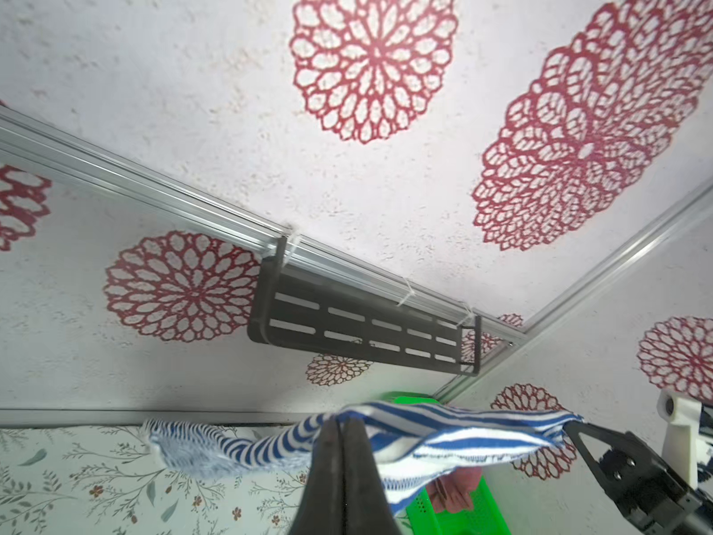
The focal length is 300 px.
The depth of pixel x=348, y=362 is 63.6cm.
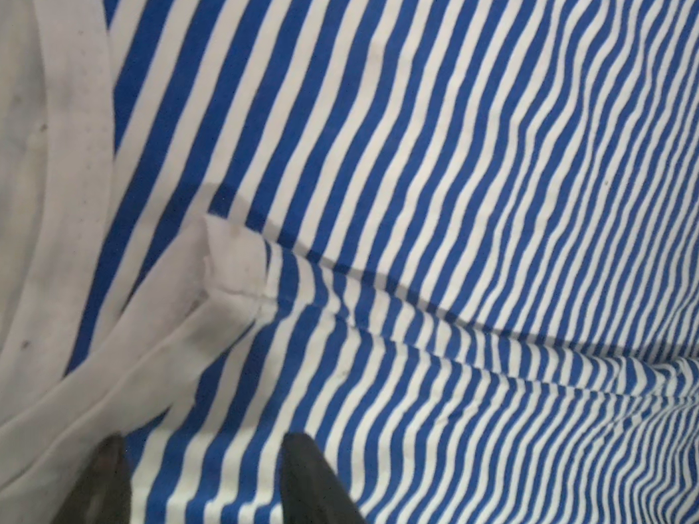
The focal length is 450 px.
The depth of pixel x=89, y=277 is 7.5cm.
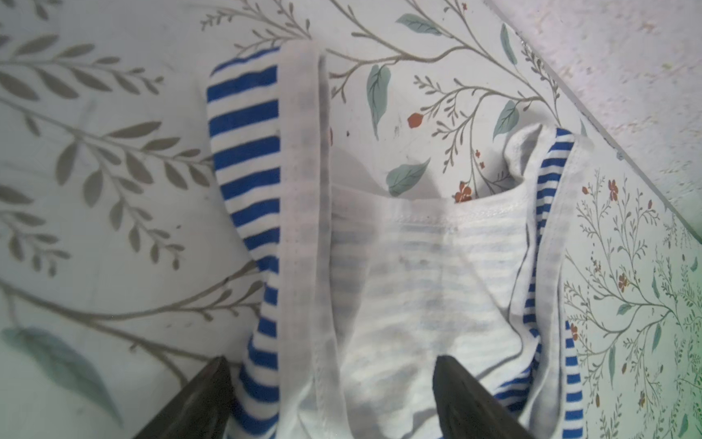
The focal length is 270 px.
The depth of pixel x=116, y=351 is 7.6cm.
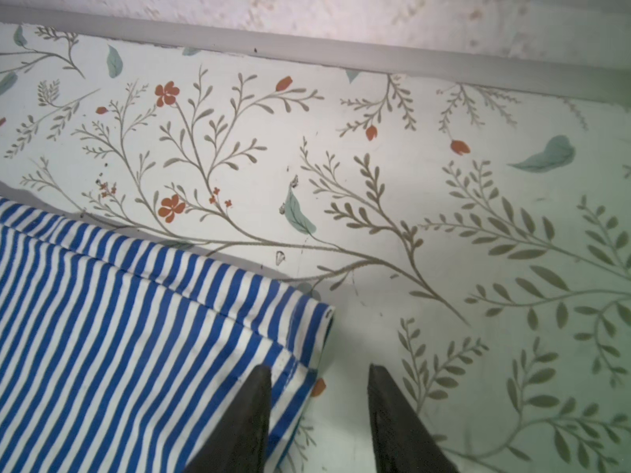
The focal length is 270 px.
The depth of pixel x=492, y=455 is 10.1cm.
